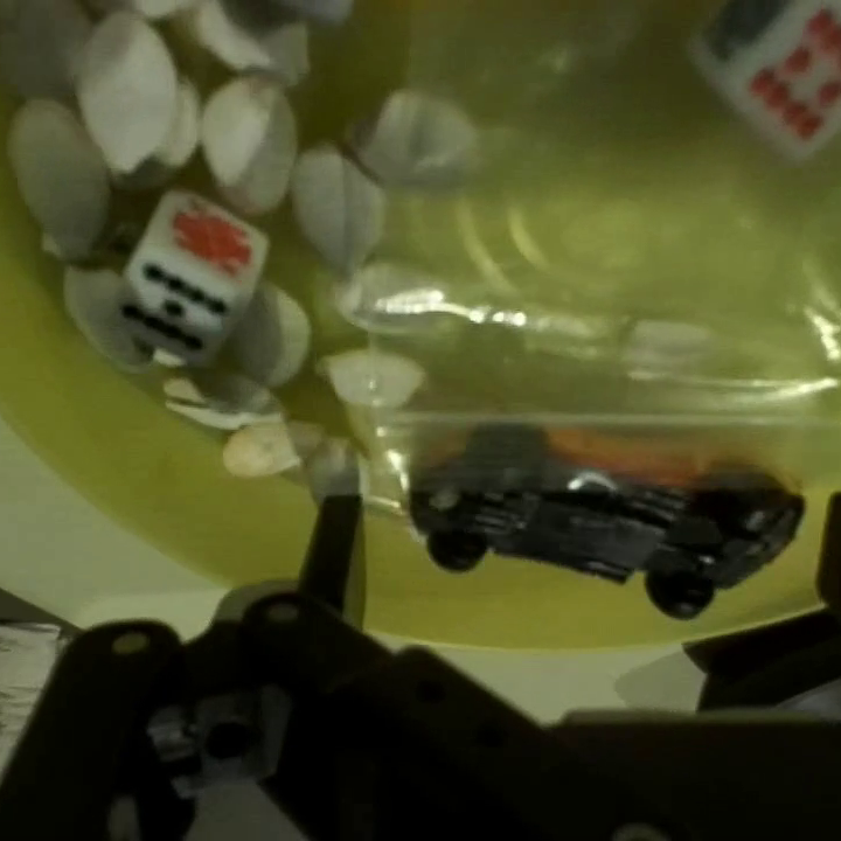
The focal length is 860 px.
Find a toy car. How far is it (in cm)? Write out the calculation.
Position in the image: (607, 506)
Endpoints: (411, 476), (778, 554)
Apparent size = sqrt((778 - 411)^2 + (554 - 476)^2) = 375 px
Physical size ≈ 6.7 cm
Depth = focal length * physical size / apparent size = 860 * 6.7 / 375 = 15.4 cm
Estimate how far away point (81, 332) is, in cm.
12.5
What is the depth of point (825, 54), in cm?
9.2
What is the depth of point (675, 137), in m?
0.11
